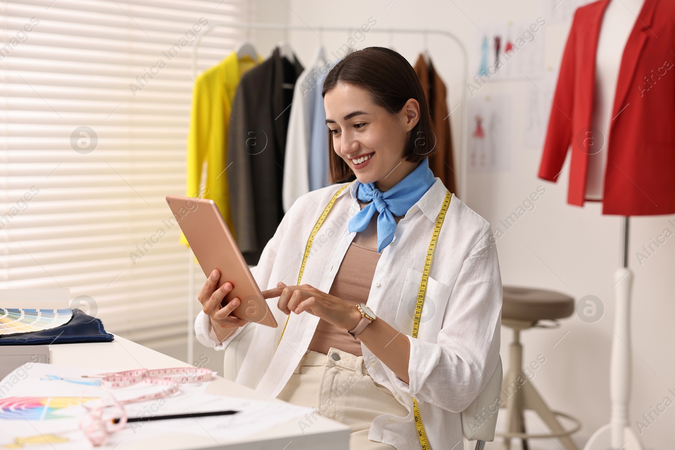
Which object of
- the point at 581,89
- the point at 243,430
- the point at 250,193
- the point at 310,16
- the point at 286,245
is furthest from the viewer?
the point at 310,16

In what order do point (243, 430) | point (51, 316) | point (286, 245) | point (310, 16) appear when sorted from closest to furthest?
1. point (243, 430)
2. point (51, 316)
3. point (286, 245)
4. point (310, 16)

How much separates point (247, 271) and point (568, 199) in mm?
1523

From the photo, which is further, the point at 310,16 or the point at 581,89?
the point at 310,16

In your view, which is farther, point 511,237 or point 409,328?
point 511,237

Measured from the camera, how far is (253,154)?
2.75 meters

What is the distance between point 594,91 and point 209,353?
2.29 meters

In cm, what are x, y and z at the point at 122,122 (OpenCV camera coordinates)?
(-105, -50, 299)

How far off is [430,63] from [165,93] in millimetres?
1362

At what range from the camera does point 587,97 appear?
2.21 meters

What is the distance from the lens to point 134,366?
3.53 ft

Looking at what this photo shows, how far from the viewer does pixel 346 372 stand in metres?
1.35

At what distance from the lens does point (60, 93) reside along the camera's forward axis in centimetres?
279

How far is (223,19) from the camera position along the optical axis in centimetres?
340

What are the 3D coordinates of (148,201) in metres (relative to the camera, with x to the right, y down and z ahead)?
(-0.95, -0.12, 3.10)

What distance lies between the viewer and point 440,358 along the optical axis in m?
1.23

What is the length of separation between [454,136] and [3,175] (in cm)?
207

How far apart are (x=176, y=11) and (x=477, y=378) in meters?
2.66

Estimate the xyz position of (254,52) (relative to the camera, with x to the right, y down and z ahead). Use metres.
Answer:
(-0.40, -0.83, 2.95)

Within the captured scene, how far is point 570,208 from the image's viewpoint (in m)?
2.73

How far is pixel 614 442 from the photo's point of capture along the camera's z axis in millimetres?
2156

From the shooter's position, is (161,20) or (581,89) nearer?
(581,89)

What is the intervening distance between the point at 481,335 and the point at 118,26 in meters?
2.47
